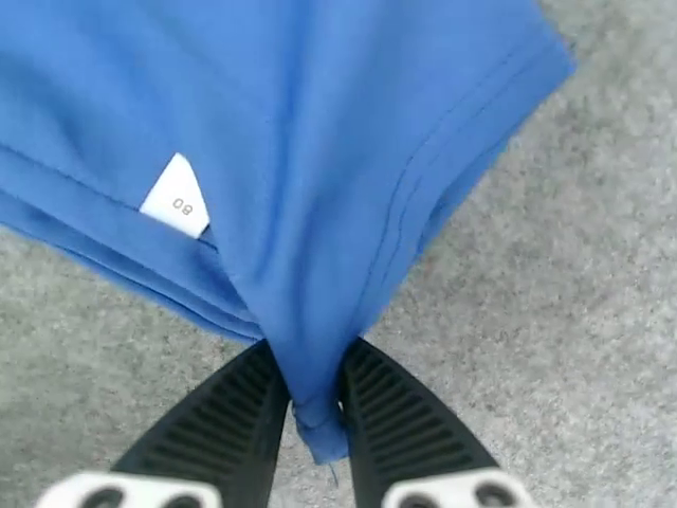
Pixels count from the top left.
Can you measure the small white sewn-in label near (x=175, y=202) to pixel (x=40, y=34) in centimetres? Digits only. 5.5
Can you measure pixel (x=292, y=349) to pixel (x=120, y=221) in centimetres? Digits only. 6.5
Can you measure pixel (x=572, y=391) to pixel (x=156, y=24) in centimetres? Digits only. 20.5
